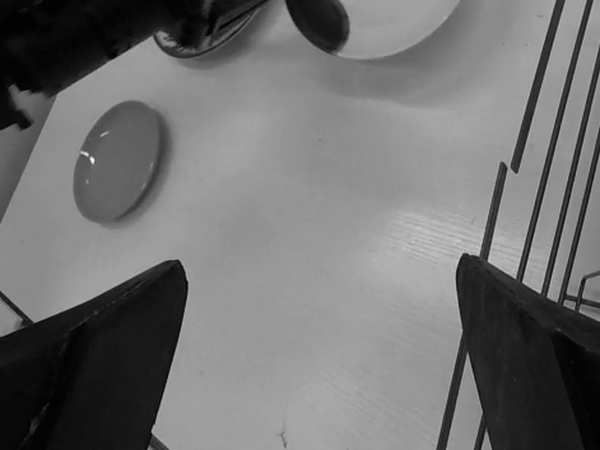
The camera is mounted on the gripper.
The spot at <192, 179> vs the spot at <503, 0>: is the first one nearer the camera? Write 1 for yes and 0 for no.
0
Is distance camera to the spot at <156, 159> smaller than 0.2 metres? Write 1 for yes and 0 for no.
0
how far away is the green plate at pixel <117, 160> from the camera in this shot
0.610 metres
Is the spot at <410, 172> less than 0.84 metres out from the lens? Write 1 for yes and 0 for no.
1
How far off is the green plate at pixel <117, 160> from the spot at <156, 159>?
0.076 metres
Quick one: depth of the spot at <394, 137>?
0.411 metres
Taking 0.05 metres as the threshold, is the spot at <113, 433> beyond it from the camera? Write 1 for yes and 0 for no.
1
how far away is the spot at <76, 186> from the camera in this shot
0.630 metres
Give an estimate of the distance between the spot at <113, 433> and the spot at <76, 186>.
0.580 metres
